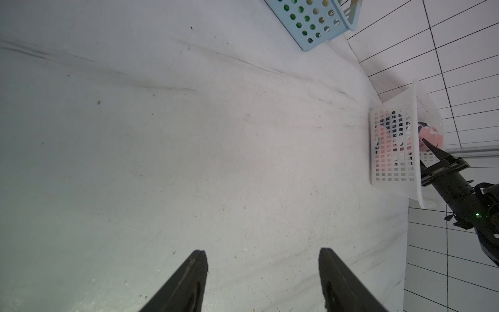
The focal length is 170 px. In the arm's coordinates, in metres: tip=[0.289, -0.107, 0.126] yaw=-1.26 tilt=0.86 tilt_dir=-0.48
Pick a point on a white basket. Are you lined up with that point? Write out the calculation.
White basket: at (395, 168)
Going straight down, the gripper lands at: (184, 216)
Error right in the picture ≈ 0.441 m
Error up in the picture ≈ 0.048 m
Picture right, in the arm's axes = (cos(yaw), sin(yaw)) = (cos(-1.26), sin(-1.26)) = (0.306, -0.952)
Picture up, in the arm's axes = (-sin(yaw), cos(yaw)) = (0.952, 0.306)
Move = error right × picture right + error up × picture up = 0.441 × (0.306, -0.952) + 0.048 × (0.952, 0.306) = (0.181, -0.405) m
Target = tip + move = (0.289, -0.107) + (0.181, -0.405) = (0.470, -0.512) m
Distance to move = √(0.181² + (-0.405)²) = 0.444 m
Lined up (within 0.02 m)? 0.444 ≥ 0.02, so no
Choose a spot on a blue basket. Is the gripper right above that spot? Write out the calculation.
Blue basket: at (316, 21)
Going straight down, the gripper lands at: (184, 216)
Error right in the picture ≈ 0.166 m
Error up in the picture ≈ 0.252 m
Picture right, in the arm's axes = (cos(yaw), sin(yaw)) = (cos(-1.26), sin(-1.26)) = (0.306, -0.952)
Picture up, in the arm's axes = (-sin(yaw), cos(yaw)) = (0.952, 0.306)
Move = error right × picture right + error up × picture up = 0.166 × (0.306, -0.952) + 0.252 × (0.952, 0.306) = (0.291, -0.081) m
Target = tip + move = (0.289, -0.107) + (0.291, -0.081) = (0.580, -0.188) m
Distance to move = √(0.291² + (-0.081)²) = 0.302 m
Lined up (within 0.02 m)? 0.302 ≥ 0.02, so no
